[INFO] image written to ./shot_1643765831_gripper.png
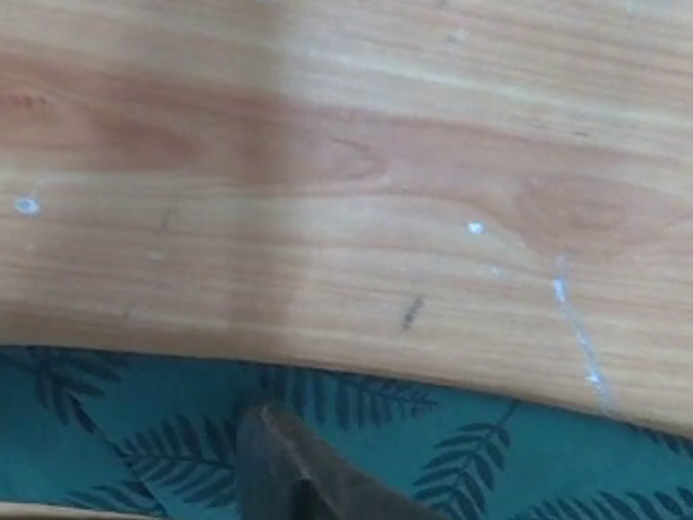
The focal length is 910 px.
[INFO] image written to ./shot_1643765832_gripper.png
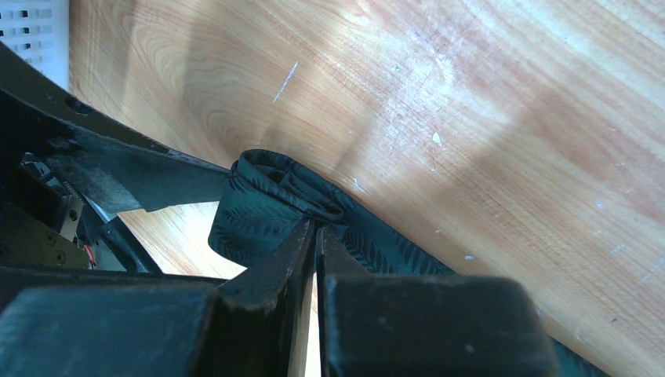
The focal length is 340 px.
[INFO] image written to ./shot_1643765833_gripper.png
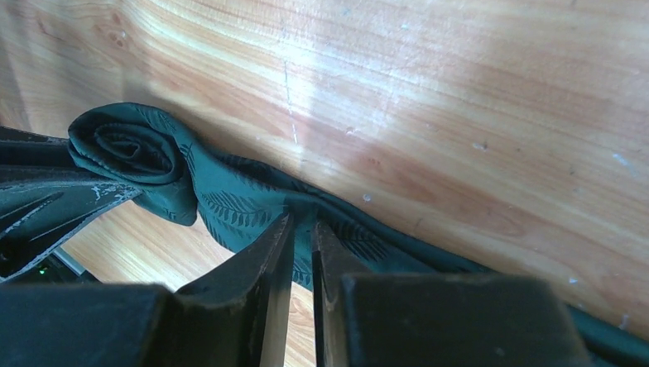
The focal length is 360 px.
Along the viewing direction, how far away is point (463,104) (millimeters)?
102mm.
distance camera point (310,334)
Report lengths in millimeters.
197mm.
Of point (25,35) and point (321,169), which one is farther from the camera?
Point (25,35).
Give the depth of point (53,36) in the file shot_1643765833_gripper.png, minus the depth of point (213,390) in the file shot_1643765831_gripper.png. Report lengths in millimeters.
52mm.
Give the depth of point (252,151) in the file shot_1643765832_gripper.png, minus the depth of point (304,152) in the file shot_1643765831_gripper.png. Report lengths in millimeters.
24mm.
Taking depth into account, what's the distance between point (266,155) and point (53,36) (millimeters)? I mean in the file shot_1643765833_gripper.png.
160mm.
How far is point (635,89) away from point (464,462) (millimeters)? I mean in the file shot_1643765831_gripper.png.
67mm.
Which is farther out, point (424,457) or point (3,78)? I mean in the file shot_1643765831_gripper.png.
Point (424,457).
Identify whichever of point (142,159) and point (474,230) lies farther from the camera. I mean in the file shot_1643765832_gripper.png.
Point (142,159).
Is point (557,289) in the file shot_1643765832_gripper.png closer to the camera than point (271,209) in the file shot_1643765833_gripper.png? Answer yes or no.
Yes.
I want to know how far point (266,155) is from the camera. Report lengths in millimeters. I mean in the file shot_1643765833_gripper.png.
153mm.
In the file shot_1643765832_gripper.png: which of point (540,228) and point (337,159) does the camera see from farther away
Point (337,159).
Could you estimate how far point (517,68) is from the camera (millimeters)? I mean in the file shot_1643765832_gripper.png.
101mm.
